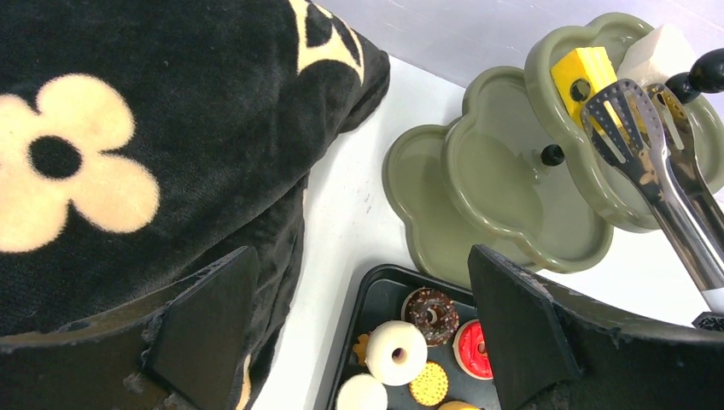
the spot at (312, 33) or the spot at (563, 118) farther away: The spot at (312, 33).
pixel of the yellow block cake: (582, 72)
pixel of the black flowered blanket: (129, 128)
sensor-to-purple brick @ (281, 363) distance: Can't see any purple brick.
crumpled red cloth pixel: Not in view.
